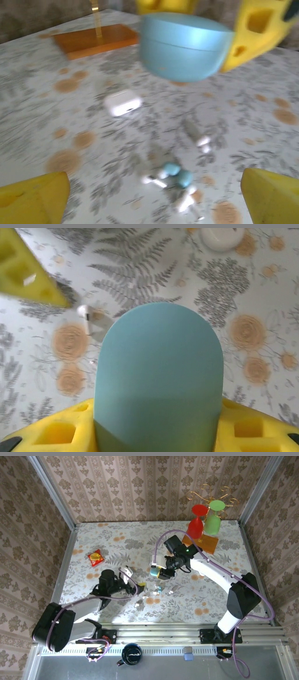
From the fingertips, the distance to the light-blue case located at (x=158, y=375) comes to three centimetres.
